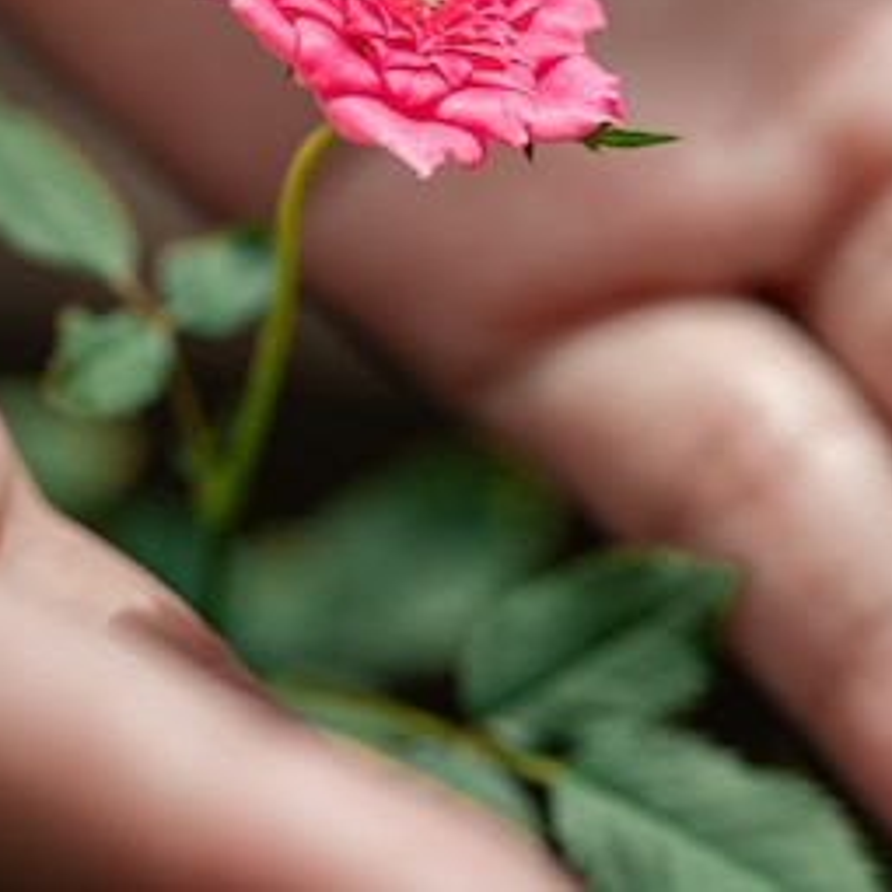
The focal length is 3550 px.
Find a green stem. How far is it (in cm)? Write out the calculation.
Position in the image: (257, 383)
Endpoints: (204, 613), (320, 127)
Size in pixels = √((320 − 204)² + (613 − 127)²) = 500 px
True size ≈ 3.4 cm
Distance = focal length × true size / size in pixels = 3550 × 3.4 / 500 = 24.1 cm
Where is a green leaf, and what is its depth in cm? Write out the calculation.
Position in the image: (393, 568)
Endpoints: (239, 645), (550, 491)
Size in pixels = √((550 − 239)² + (645 − 491)²) = 347 px
True size ≈ 2.7 cm
Distance = focal length × true size / size in pixels = 3550 × 2.7 / 347 = 27.6 cm
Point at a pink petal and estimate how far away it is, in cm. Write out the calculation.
Position in the image: (404, 134)
Endpoints: (320, 106), (484, 159)
Size in pixels = √((484 − 320)² + (159 − 106)²) = 172 px
True size ≈ 1.0 cm
Distance = focal length × true size / size in pixels = 3550 × 1.0 / 172 = 20.6 cm
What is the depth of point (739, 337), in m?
0.271
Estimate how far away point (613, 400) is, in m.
0.272
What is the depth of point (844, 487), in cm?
26.1
